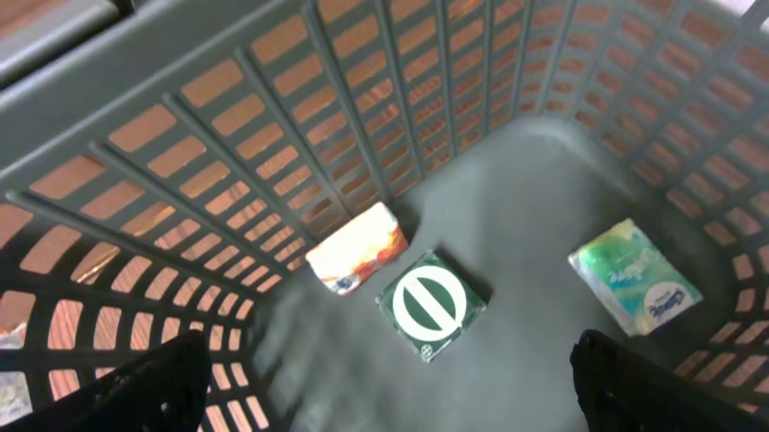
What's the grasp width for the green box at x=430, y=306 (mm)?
It measures about 62 mm.
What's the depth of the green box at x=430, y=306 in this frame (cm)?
I'd say 29.9 cm.
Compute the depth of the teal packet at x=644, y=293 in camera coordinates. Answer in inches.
Maybe 10.8 in.
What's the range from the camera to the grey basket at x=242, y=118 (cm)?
Approximately 19.6 cm.
